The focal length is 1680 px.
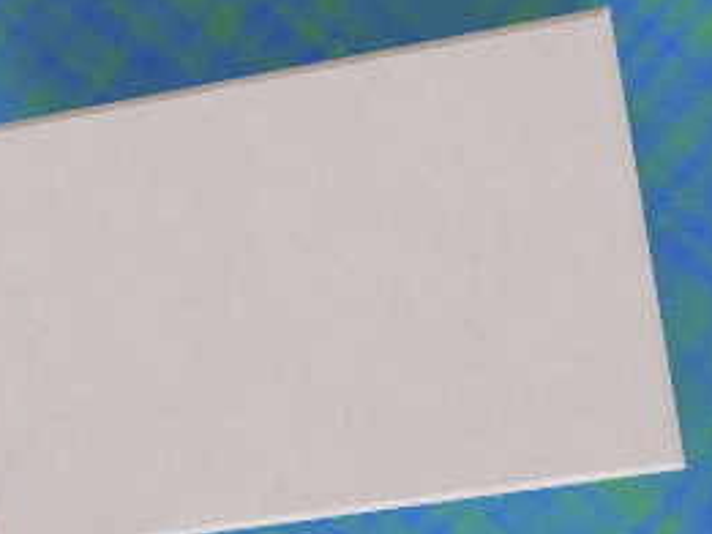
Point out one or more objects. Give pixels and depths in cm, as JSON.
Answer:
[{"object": "block", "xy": [306, 292], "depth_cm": 20.1}]

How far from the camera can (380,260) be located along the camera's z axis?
19.9cm

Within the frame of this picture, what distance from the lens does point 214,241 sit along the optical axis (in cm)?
20.3

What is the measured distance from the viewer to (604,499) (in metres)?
0.271

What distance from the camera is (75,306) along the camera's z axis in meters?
0.206

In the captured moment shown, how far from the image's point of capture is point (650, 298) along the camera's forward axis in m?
0.194

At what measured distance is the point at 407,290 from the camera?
19.9cm

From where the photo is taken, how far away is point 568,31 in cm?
19.6
